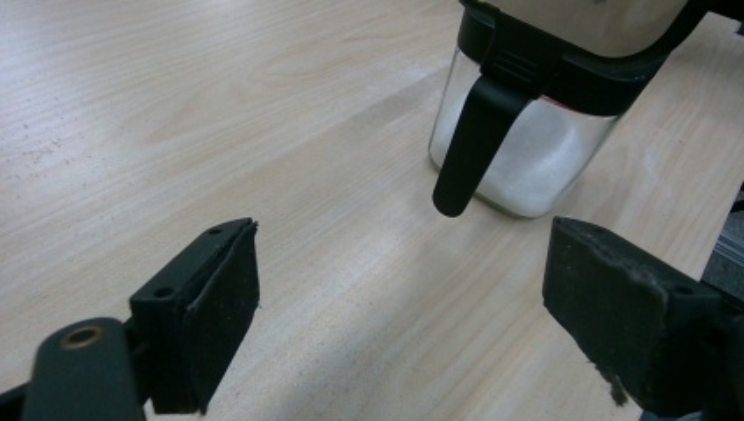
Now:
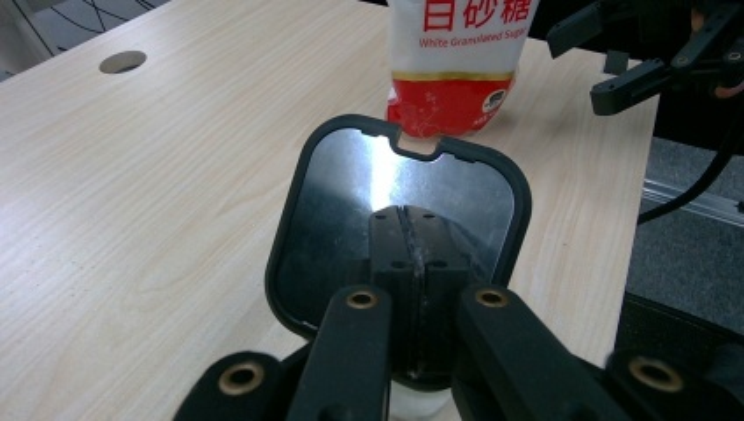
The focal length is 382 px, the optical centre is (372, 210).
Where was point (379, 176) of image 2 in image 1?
out of view
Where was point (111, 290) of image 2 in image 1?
[240, 66]
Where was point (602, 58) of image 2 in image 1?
[736, 24]
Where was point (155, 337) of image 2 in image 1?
[277, 105]
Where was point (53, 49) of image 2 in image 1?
out of view
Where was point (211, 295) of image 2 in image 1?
[332, 91]
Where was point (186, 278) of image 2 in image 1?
[310, 74]
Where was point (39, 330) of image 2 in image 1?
[175, 76]
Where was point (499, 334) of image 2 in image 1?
on the gripper
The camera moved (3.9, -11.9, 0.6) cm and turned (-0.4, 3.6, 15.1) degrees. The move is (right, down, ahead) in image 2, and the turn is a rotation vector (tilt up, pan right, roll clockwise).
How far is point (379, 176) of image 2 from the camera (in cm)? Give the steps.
Same point in image 1: out of view, so can't triangulate
Depth ≈ 12.5 cm
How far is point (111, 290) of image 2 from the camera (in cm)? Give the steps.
Same point in image 1: (240, 66)
Lens distortion: small
With the camera's turn undone = (240, 66) rotated by (0.4, -3.6, -15.1) degrees = (178, 103)
Disparity in y = 103 − 290 = -187 px
Pixels from centre = 103 − 210 = -107 px
Depth = (focal length × move down − pixels from centre × move ahead) ÷ disparity = (382 × (-11.9) − (-107) × 0.6) ÷ (-187) = (-4545.8 − (-64.2)) ÷ (-187) = -4481.6 ÷ (-187) = 24.0 cm
